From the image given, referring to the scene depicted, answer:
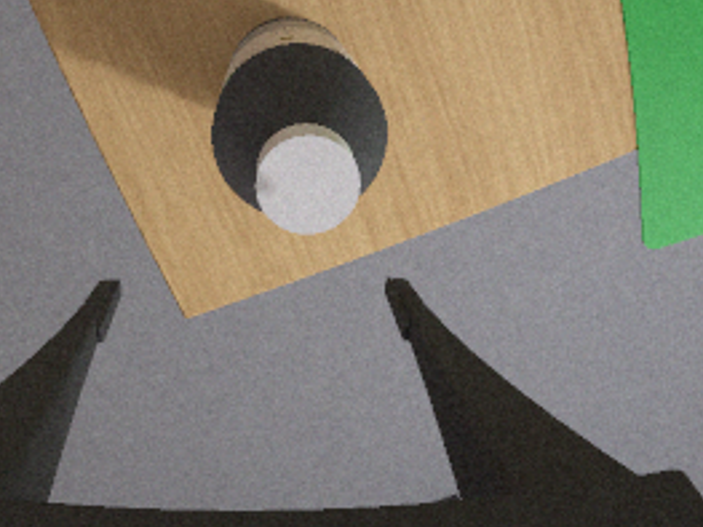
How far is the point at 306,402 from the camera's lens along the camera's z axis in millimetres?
1314

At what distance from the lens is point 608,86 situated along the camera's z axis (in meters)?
0.36

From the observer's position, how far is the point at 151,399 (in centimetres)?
127.5

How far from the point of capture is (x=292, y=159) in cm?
18.8

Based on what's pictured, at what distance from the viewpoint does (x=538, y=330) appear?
4.271ft

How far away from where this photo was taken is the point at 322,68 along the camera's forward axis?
219 millimetres

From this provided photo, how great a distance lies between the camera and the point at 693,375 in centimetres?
142.3
